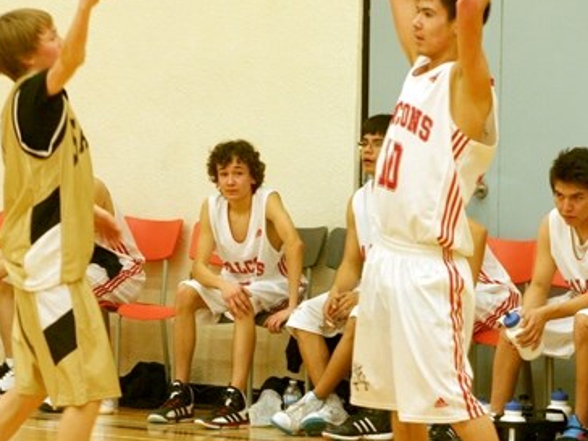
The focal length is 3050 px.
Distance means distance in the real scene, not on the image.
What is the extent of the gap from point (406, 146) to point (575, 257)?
5200 mm

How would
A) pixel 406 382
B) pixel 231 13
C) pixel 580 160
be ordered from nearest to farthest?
pixel 406 382 < pixel 580 160 < pixel 231 13

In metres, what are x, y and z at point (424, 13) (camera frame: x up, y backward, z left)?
(0.58, -8.52, -0.36)

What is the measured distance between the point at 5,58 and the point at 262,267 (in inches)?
251

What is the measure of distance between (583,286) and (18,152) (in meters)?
5.39

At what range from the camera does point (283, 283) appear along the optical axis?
591 inches

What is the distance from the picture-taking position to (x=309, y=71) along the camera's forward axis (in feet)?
51.5

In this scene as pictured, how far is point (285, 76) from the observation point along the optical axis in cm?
1579

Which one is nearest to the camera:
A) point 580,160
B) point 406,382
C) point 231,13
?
point 406,382

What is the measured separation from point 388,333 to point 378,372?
4.9 inches

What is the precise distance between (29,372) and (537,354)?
466 cm

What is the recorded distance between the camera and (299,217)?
1572 cm

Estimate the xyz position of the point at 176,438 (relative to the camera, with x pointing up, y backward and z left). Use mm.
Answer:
(-969, -13580, 520)

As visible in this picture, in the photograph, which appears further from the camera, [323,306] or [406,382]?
[323,306]

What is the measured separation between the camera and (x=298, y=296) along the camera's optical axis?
14.7 metres

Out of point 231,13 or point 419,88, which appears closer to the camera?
point 419,88

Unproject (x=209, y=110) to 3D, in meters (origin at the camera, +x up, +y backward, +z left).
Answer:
(0.58, -16.15, 0.45)

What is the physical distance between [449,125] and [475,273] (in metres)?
5.06

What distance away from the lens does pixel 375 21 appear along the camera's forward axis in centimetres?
1547

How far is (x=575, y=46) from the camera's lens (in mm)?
14613

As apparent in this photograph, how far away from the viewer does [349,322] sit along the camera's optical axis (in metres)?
14.0

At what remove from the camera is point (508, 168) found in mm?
14978
